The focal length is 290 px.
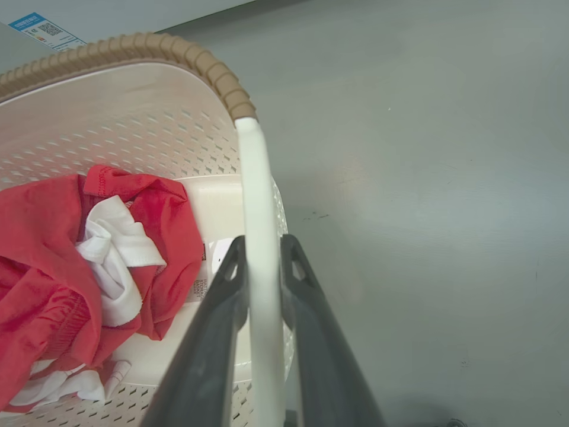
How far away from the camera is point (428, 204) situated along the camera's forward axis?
0.362 metres

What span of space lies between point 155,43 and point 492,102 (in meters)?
0.376

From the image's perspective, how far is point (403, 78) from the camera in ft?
1.279

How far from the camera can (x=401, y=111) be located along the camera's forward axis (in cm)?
38.5

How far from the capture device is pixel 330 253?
38.1 cm

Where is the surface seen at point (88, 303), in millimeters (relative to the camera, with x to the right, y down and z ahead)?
(-122, 56, 172)

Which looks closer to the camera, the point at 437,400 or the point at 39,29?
the point at 437,400

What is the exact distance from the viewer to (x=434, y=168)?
0.366 meters

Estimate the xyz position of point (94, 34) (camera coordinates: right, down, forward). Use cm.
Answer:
(-30.9, -29.2, 47.6)

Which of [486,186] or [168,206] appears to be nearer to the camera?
[168,206]

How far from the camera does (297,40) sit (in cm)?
43.1

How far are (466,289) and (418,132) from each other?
0.650 feet

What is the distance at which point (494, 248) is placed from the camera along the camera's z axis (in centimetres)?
33.2

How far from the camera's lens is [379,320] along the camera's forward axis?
350 mm

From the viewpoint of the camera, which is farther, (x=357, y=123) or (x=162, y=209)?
(x=357, y=123)

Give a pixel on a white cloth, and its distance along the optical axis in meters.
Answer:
(117, 260), 0.194 meters

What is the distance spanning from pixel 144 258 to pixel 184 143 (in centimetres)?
9.1

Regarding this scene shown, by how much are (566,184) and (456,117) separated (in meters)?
0.140
